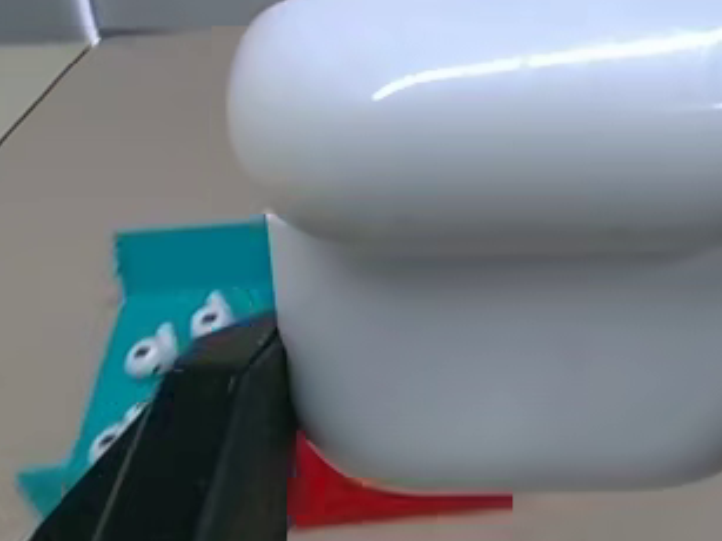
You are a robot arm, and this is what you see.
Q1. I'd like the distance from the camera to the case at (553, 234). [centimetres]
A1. The depth is 7.4 cm.

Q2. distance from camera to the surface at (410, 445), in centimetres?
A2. Depth: 8.8 cm.

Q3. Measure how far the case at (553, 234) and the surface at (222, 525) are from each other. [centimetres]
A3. Roughly 3.4 cm.

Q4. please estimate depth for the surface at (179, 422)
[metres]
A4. I'd estimate 0.076 m.

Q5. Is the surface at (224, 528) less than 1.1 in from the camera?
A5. no

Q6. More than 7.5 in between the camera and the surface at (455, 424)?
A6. no

